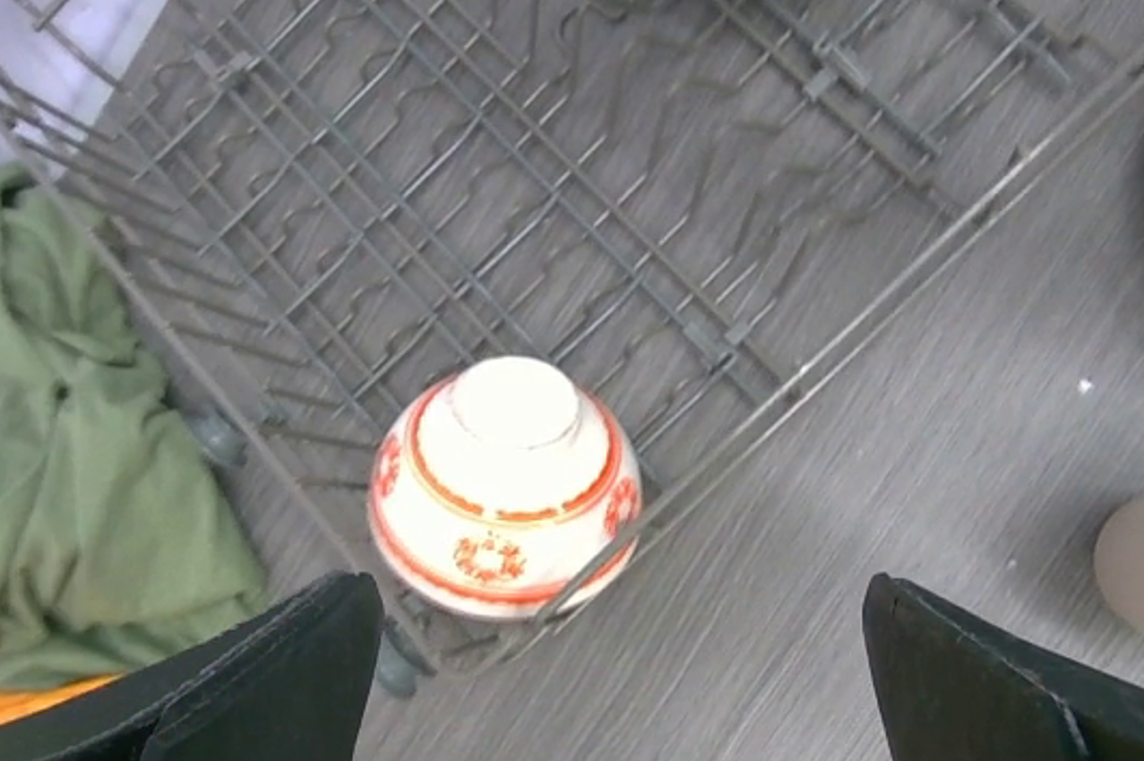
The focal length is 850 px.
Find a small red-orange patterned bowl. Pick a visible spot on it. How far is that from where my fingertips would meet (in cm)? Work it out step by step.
Where the fingertips would meet: at (619, 594), depth ≈ 14.9 cm
Small red-orange patterned bowl: at (504, 484), depth ≈ 30.3 cm
Forward = object depth − fingertip depth = 30.3 − 14.9 = 15.4 cm
Right of the fingertips ≈ -4.5 cm
Down from the fingertips ≈ -2.0 cm
Total distance = √(forward² + right² + down²) = √(15.4² + (-4.5)² + (-2.0)²) = 16.2 cm
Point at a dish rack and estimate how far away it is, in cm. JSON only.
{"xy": [370, 179], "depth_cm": 42.5}
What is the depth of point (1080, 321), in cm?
35.4
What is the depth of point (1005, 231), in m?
0.36
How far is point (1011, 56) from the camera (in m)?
0.37
